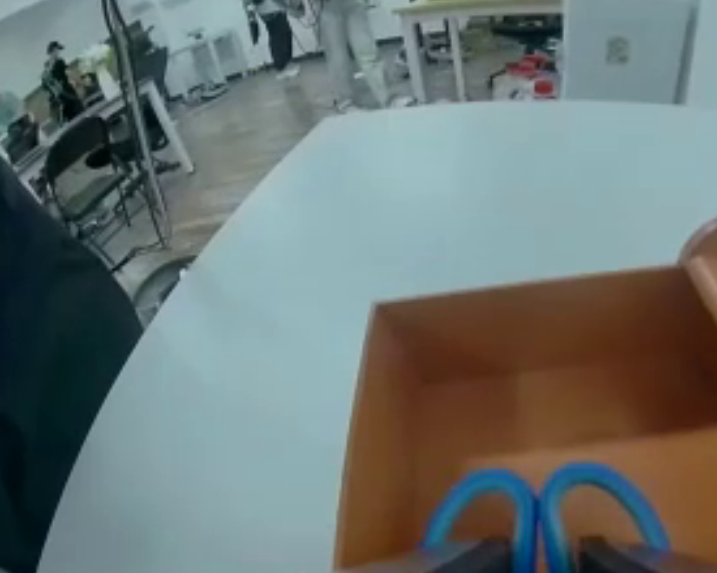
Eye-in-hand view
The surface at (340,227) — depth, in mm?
307 mm.
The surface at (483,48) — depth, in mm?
3714 mm.
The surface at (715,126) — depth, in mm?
282 mm.
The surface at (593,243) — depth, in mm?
212 mm.
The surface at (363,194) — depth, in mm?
336 mm.
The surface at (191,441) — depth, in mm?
213 mm.
